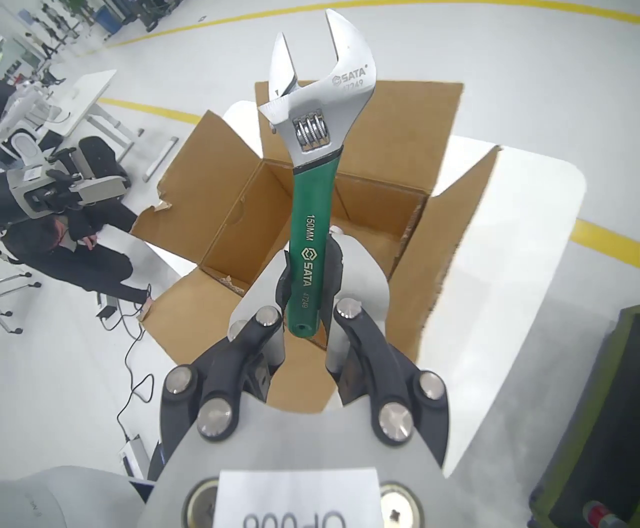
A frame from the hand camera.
Input: Depth reading at the adjustable wrench located at (313, 199)? Roughly is fine.
Output: Approximately 11 cm
Input: How far off is the adjustable wrench located at (313, 199) from the surface at (472, 279)? Roughly is fine.
Output: Approximately 40 cm
Input: what is distance of the surface at (69, 443) to the camera
Roughly is fine.
Output: Approximately 137 cm
Input: Give me the depth of the surface at (534, 29). Roughly is fine.
Output: Approximately 116 cm
Input: What's the distance to the surface at (402, 133) from the camera position? Roughly is fine.
Output: Approximately 29 cm
Input: depth from camera for the surface at (415, 98)
Roughly is fine.
Output: Approximately 26 cm
